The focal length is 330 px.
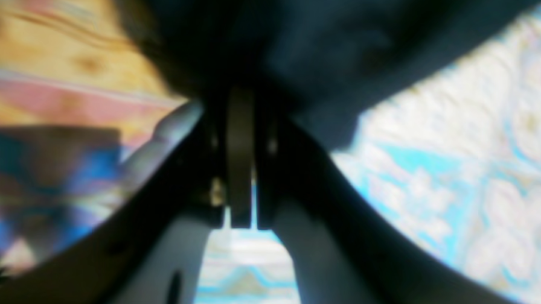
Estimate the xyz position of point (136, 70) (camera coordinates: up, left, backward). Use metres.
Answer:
(0.032, 0.052, -0.124)

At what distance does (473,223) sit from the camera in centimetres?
21.7

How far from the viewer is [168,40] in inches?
4.71

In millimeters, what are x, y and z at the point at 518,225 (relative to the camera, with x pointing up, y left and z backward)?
(-49, -167, -238)

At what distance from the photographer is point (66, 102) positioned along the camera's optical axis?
0.378 feet

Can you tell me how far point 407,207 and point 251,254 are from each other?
0.093 meters

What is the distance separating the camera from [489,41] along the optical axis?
191 mm

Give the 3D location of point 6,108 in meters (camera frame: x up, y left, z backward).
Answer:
(0.015, 0.092, -0.107)

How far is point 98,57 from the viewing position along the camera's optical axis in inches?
4.62

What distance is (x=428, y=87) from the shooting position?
0.604 feet

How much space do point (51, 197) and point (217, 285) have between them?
0.080 metres

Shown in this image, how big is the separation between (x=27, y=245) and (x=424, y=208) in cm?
19.4

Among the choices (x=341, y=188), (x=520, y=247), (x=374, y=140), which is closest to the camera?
(x=341, y=188)

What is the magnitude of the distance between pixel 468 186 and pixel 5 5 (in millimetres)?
244

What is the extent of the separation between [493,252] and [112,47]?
0.838 ft

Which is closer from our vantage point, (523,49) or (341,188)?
(341,188)

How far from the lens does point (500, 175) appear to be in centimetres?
22.1

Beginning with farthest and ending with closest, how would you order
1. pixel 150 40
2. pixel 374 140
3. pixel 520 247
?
pixel 520 247, pixel 374 140, pixel 150 40

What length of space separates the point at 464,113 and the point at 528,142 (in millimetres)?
64

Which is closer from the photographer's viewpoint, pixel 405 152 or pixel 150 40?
pixel 150 40

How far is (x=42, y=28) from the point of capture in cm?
10.8

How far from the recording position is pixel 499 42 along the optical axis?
7.89 inches

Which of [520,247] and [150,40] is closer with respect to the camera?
[150,40]
